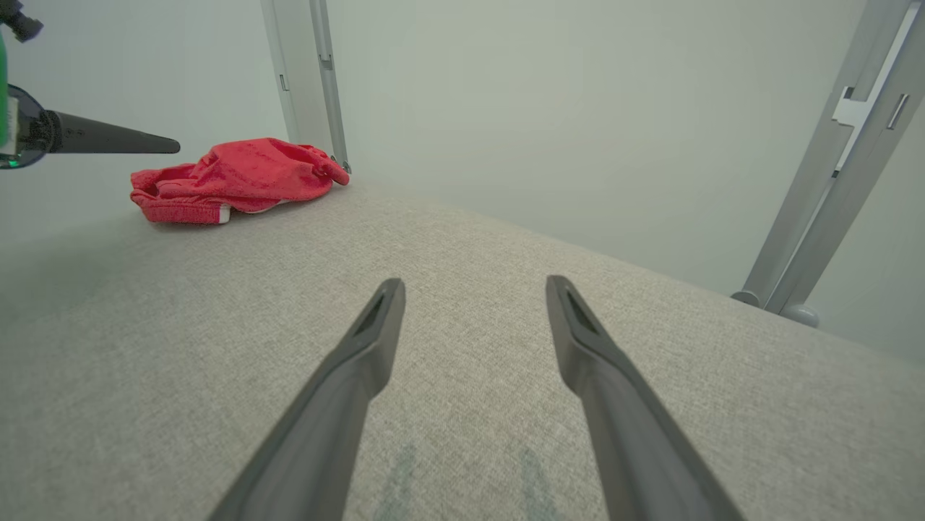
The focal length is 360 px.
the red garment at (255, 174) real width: 0.066 m
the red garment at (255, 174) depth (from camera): 0.336 m
